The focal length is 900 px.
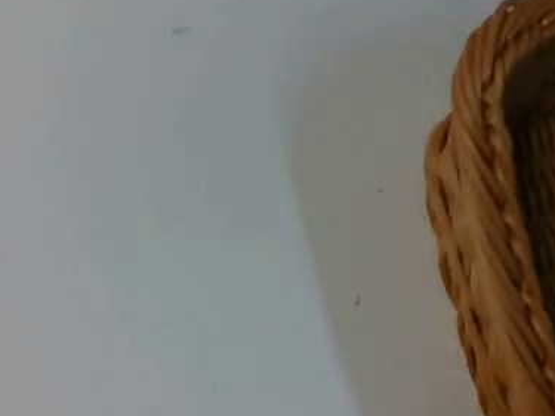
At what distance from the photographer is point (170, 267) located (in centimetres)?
29.8

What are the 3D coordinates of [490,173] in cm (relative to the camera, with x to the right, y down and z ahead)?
(6.0, -1.0, 25.6)

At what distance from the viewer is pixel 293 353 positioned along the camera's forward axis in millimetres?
308

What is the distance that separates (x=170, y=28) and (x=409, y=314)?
0.431 feet

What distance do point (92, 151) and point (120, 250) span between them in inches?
1.31

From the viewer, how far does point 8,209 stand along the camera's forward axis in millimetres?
281

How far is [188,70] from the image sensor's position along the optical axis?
0.313m

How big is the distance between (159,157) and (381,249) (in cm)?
8.8

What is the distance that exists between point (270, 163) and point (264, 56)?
1.52 inches

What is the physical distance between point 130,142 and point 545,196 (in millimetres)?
145

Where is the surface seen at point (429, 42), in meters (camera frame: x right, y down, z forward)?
(0.059, -0.064, 0.354)

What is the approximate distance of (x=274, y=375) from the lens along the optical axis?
0.303 m

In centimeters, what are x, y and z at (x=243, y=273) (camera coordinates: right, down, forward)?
(-1.2, 2.2, 30.7)

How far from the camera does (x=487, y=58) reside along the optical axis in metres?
0.269

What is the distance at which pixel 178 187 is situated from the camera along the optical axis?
0.995ft

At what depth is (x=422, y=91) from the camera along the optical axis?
348 millimetres

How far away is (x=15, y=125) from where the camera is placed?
0.287 metres
